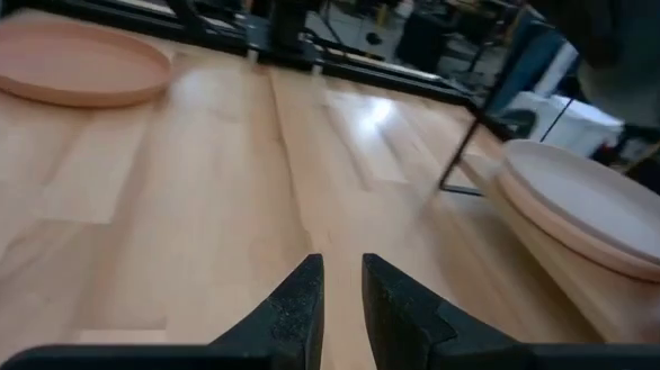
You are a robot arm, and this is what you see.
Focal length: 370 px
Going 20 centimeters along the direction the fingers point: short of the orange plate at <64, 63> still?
Yes.

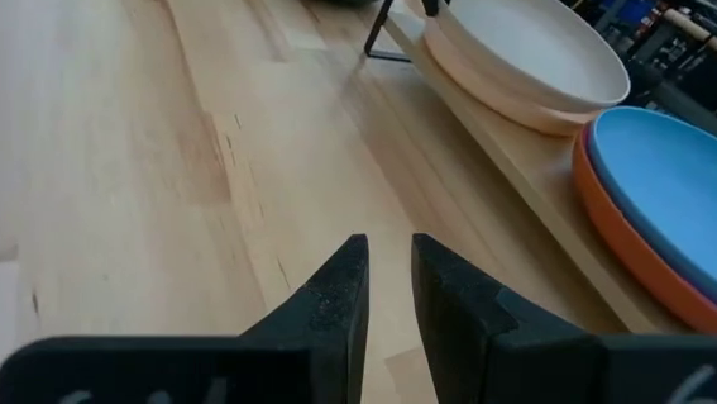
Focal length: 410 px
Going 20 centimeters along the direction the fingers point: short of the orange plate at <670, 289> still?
No.

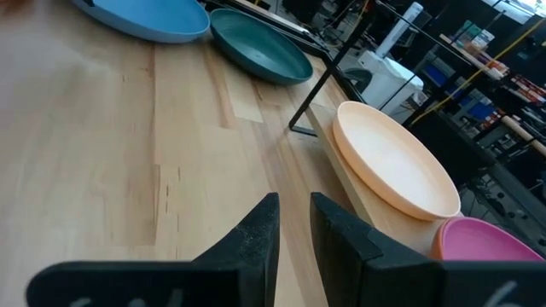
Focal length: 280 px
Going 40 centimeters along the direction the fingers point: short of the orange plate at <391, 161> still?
No.

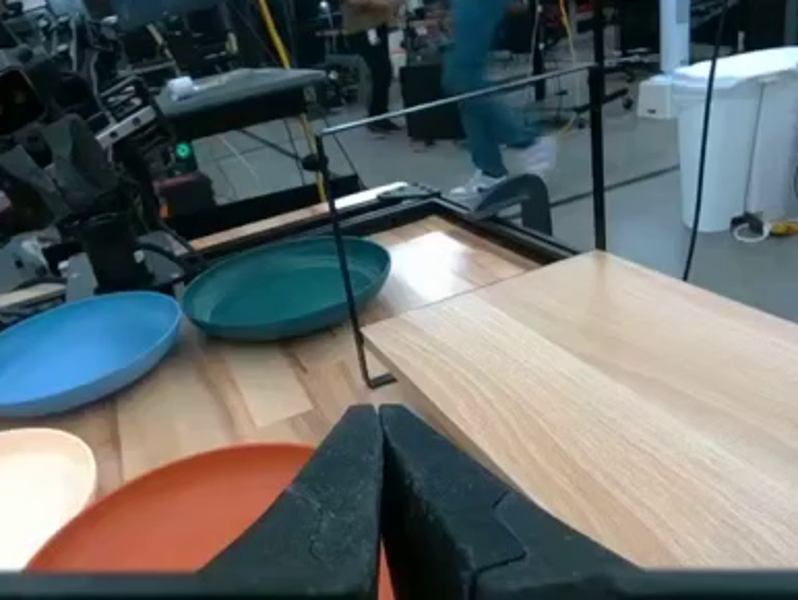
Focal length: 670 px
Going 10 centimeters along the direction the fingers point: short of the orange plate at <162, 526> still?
Yes.

